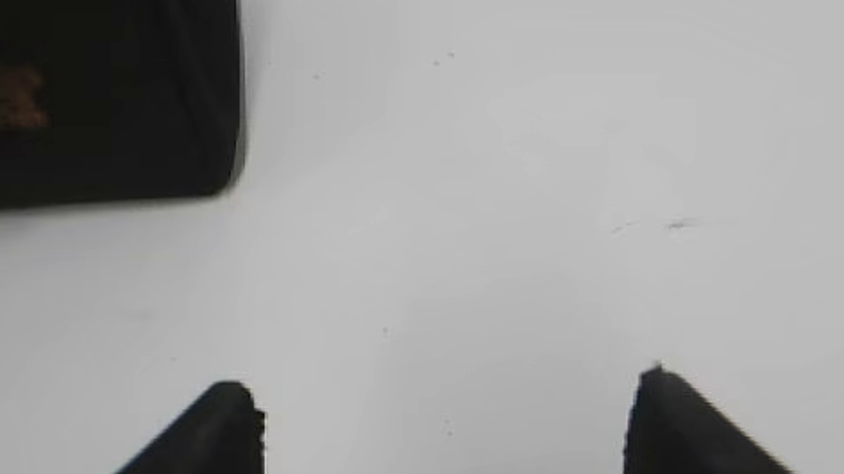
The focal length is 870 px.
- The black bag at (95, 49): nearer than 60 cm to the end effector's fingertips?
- yep
